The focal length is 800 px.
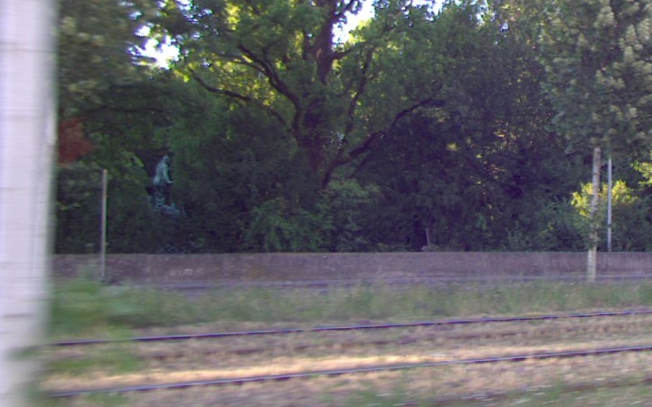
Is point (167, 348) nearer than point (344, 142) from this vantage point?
Yes

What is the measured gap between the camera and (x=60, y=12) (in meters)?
11.9

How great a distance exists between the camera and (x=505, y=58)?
30.3m

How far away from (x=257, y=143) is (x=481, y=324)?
16.6 metres

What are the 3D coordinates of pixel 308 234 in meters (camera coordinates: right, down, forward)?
(-0.47, 0.94, 26.23)

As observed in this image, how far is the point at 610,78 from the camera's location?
14787 mm

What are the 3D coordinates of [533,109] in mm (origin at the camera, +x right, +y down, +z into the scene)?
(7506, -3293, 28505)

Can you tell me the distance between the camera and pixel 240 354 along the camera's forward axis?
8061 millimetres

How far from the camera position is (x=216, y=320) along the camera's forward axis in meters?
10.4

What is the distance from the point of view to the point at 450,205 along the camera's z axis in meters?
28.6

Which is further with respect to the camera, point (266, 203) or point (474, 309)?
point (266, 203)

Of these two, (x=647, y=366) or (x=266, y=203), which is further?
(x=266, y=203)

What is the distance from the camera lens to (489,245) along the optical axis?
2761 centimetres

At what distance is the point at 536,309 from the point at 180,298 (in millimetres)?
5443

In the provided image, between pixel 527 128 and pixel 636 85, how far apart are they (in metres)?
12.6

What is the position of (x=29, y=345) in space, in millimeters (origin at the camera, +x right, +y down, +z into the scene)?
(-2957, 1410, 9113)

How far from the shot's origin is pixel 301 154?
27.5m

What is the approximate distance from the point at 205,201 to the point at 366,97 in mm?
6461

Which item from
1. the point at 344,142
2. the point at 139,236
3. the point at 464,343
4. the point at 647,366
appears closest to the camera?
the point at 647,366

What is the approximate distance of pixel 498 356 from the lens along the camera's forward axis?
7448 mm

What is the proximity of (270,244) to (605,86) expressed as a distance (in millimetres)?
13547

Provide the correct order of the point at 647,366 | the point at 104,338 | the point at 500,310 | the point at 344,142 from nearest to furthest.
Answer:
the point at 647,366 → the point at 104,338 → the point at 500,310 → the point at 344,142

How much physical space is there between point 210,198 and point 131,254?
2872 mm
